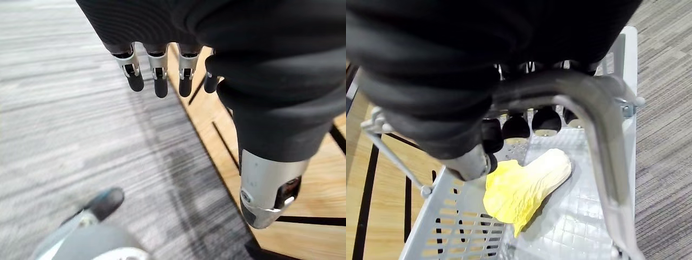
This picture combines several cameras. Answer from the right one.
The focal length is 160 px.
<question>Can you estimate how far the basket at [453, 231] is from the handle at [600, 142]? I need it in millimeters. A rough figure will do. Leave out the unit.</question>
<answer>255</answer>
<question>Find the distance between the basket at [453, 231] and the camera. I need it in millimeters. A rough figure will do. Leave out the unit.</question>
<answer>245</answer>
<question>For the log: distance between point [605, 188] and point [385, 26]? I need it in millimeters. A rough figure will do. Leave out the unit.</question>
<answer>106</answer>
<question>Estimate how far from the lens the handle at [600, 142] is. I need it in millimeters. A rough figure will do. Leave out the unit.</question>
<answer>76</answer>
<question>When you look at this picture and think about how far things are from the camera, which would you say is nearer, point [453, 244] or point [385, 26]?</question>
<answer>point [385, 26]</answer>
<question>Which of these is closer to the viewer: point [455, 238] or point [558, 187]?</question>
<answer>point [455, 238]</answer>
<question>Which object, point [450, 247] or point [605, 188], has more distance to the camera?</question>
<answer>point [450, 247]</answer>
